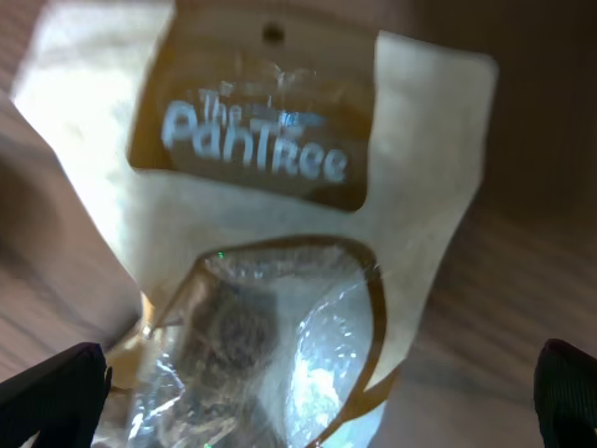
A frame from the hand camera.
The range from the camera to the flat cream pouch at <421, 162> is 139 mm.
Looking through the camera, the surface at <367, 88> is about 133 mm away.
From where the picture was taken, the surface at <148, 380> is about 123 mm away.
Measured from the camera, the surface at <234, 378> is 129 mm away.
